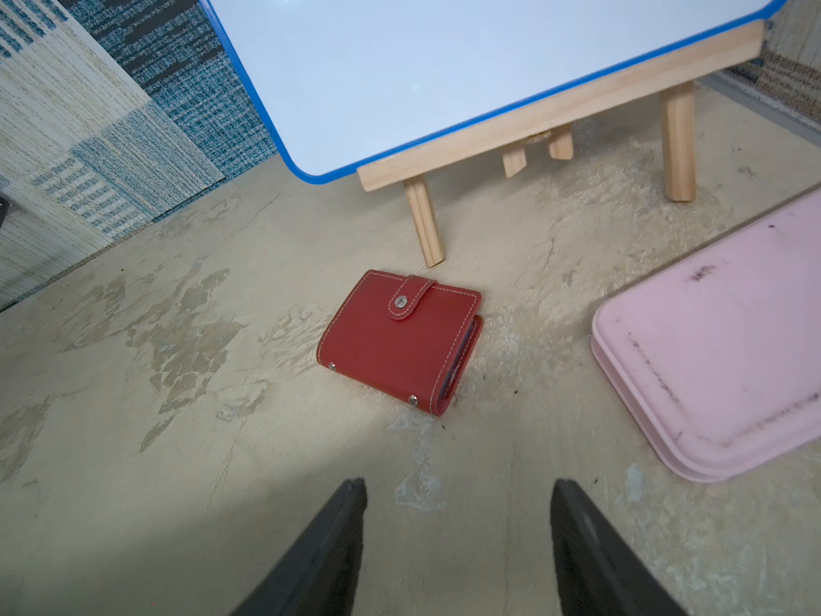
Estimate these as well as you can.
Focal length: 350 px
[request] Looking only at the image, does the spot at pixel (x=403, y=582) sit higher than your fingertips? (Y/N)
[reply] N.
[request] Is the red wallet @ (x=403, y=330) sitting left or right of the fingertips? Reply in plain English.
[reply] Hmm, left.
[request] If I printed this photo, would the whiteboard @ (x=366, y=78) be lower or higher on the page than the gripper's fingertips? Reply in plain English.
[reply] In the photo, the whiteboard @ (x=366, y=78) appears higher than the gripper's fingertips.
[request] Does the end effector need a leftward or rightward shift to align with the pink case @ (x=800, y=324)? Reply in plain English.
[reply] Pretty sure it's right.
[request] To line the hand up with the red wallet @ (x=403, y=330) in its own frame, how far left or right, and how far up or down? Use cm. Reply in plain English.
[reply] Shift 3.9 centimetres left and 3.2 centimetres down.
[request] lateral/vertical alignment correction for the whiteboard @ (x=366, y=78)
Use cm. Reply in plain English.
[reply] That's 5.7 centimetres left and 10.9 centimetres up.
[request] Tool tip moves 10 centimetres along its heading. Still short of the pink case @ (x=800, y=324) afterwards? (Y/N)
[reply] N
